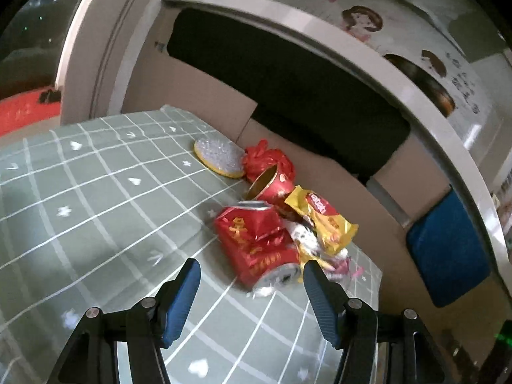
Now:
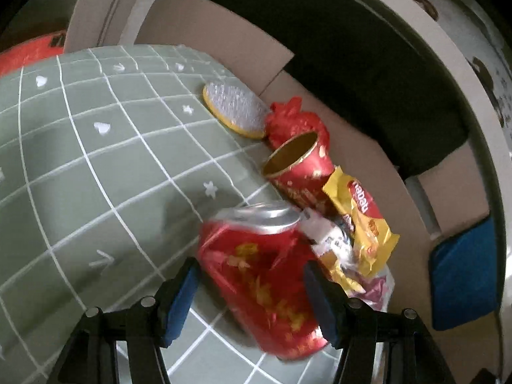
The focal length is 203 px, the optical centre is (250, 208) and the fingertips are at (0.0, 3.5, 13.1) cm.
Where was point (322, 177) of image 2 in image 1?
[285, 195]
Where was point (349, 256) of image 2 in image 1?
[315, 244]
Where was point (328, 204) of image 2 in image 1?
[294, 213]
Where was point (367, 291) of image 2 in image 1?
[336, 268]
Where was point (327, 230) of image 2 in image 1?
[293, 228]
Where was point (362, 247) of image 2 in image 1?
[324, 237]
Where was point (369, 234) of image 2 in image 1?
[330, 227]
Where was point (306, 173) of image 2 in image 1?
[273, 194]
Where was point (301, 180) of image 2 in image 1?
[270, 199]
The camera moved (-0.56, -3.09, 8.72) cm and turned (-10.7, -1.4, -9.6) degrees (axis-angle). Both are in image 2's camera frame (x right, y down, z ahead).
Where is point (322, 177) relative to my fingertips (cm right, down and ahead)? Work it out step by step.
Same point in image 1: (285, 195)
Lens distortion: too large to triangulate
Depth by eye ≈ 18.2 cm
Right of the camera ≈ 6.8 cm
Down from the camera ≈ -2.9 cm
From the fingertips = (right, down, depth) - fingertips = (6.8, -2.9, 18.2) - (0.0, 3.5, 13.1) = (6.8, -6.4, 5.1) cm
Is that point where the fingertips would close? no
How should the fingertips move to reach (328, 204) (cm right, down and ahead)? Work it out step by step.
Same point in image 1: (294, 213)
Lens distortion: too large to triangulate
Depth by eye ≈ 17.8 cm
Right of the camera ≈ 7.2 cm
Down from the camera ≈ -0.3 cm
From the fingertips = (right, down, depth) - fingertips = (7.2, -0.3, 17.8) - (0.0, 3.5, 13.1) = (7.2, -3.8, 4.7) cm
Is that point where the fingertips would close? no
